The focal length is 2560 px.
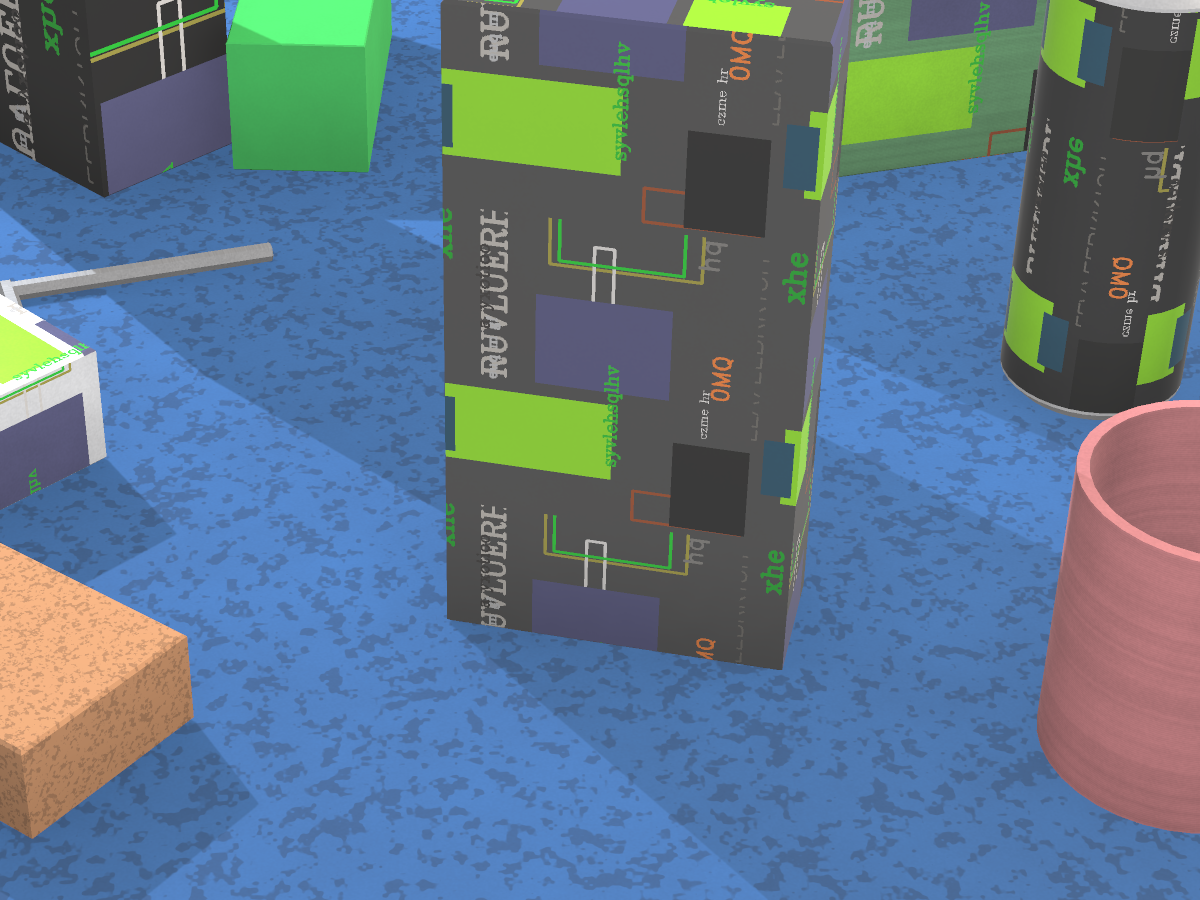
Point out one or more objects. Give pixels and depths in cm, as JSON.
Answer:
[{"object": "hex key", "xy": [135, 272], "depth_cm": 79.0}, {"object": "block", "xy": [306, 83], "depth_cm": 83.8}]

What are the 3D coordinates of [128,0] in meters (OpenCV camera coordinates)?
(-0.149, -0.142, 0.811)

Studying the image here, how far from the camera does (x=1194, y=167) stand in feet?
2.282

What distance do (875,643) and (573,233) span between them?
14.1 centimetres

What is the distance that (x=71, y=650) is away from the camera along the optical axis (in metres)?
0.599

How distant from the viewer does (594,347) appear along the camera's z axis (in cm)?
60.0

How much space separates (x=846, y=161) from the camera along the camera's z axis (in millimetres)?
858

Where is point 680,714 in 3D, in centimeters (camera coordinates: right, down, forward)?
(2.0, 6.5, 62.6)

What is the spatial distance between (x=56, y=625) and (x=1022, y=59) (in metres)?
0.408

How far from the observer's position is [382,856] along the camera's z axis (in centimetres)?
58.2

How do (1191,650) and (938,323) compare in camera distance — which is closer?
(1191,650)

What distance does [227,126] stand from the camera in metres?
0.865

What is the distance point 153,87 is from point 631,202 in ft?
0.999

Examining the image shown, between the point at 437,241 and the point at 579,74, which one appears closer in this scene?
the point at 579,74

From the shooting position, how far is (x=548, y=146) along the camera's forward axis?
574 mm

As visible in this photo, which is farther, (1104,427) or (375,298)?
(375,298)

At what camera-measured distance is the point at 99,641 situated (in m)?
0.602

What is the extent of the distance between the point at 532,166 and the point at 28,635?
0.163m
